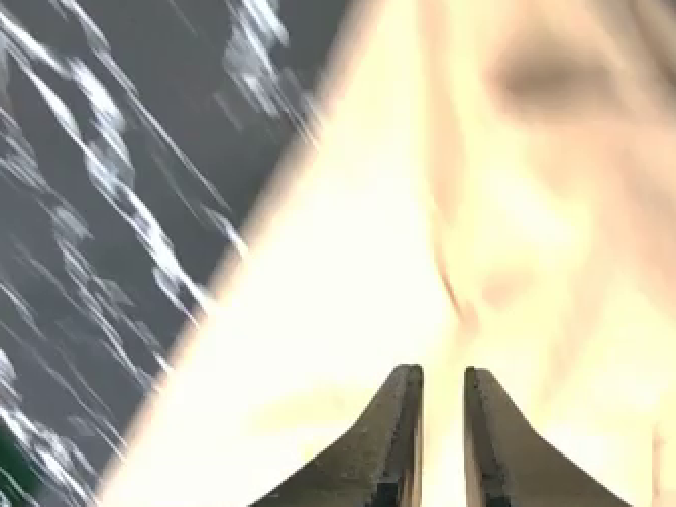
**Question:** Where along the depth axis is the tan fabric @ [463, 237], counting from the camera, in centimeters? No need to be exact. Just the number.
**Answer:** 25

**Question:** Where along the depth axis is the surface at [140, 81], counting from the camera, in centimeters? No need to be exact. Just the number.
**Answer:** 32

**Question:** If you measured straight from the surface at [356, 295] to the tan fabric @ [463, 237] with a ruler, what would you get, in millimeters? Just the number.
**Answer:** 60

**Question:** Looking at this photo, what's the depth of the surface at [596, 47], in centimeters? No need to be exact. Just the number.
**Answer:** 20

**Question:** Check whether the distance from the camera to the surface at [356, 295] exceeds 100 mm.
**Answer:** Yes

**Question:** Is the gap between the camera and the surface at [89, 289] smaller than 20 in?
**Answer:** Yes

